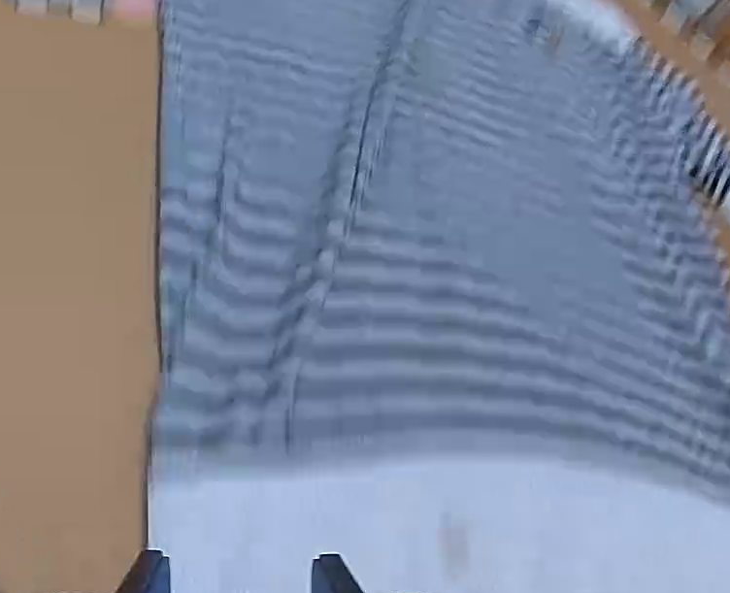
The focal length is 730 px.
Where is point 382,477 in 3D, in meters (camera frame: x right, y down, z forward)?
(0.007, 0.065, 0.260)

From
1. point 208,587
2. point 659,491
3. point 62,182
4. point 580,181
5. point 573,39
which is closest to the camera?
point 208,587

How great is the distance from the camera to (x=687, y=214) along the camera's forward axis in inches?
19.47

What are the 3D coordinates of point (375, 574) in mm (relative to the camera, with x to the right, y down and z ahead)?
(5, 94, 239)

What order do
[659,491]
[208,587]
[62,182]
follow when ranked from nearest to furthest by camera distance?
[208,587]
[62,182]
[659,491]

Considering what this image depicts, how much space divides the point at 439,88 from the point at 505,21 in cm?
14.3

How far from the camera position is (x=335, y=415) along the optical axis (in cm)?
26.4

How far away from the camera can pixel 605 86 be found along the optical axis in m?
0.535

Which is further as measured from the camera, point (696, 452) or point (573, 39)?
point (573, 39)

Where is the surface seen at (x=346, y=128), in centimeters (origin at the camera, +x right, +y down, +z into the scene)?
(-0.7, -8.1, 35.0)

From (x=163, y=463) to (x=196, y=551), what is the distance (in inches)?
1.21

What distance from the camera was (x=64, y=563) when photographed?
19.5 cm

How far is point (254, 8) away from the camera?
37.4cm

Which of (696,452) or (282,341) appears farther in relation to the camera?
(696,452)

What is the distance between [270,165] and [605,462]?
7.91 inches

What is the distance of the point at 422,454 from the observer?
274 millimetres

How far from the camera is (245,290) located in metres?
0.272

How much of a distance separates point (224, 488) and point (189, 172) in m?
0.132

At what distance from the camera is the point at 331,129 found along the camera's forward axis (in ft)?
1.131

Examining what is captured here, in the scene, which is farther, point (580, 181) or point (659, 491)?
point (580, 181)

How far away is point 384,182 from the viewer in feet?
1.125

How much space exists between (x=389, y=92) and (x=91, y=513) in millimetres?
268

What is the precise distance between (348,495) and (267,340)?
64 millimetres
